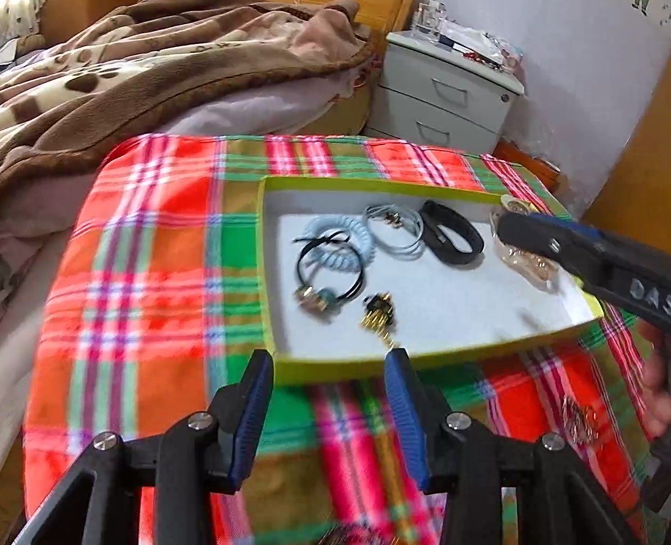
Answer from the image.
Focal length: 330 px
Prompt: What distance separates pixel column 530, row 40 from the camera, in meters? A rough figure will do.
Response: Depth: 0.87 meters.

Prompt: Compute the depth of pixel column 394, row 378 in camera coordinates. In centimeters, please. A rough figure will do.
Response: Its depth is about 11 centimeters.

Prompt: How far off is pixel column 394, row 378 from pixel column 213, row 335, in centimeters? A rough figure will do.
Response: 12 centimeters or so.

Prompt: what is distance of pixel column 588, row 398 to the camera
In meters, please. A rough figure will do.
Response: The depth is 0.20 meters.

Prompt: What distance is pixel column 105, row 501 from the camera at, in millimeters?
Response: About 44 millimeters.

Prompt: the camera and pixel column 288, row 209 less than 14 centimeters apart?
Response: no

